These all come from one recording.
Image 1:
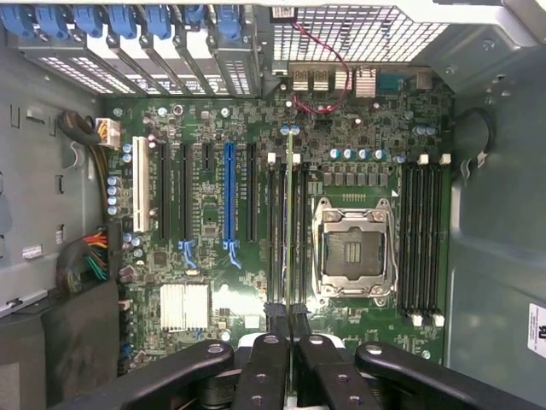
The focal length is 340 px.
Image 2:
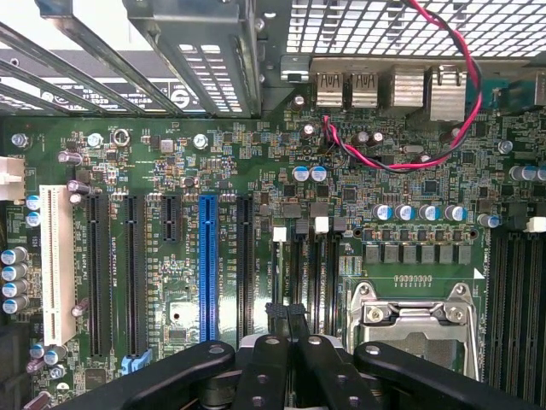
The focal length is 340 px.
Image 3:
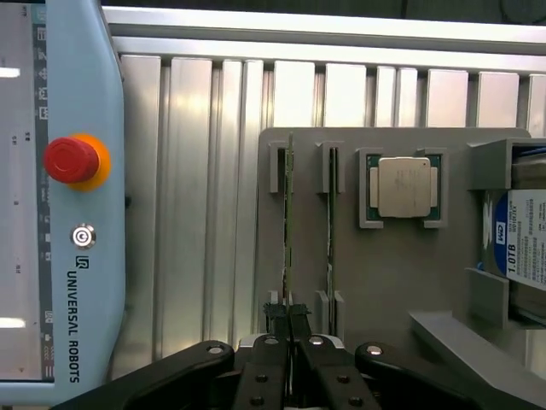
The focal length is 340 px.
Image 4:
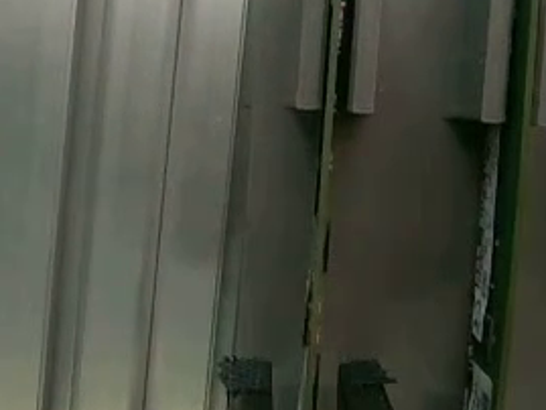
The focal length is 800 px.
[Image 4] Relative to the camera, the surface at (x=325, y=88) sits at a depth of 15.7cm.
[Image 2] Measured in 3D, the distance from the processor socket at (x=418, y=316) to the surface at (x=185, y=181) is 15.0cm.
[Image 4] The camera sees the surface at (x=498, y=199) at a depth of 16.7cm.
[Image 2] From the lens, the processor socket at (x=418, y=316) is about 18.6cm away.
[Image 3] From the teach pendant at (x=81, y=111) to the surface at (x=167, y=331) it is 17.2cm.
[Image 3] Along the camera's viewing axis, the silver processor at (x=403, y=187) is 24.2cm out.
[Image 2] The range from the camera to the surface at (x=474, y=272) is 19.1cm.
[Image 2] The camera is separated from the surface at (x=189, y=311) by 19.1cm.
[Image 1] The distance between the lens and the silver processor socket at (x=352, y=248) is 31.5cm.
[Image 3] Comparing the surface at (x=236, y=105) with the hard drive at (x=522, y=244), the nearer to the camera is the hard drive at (x=522, y=244).
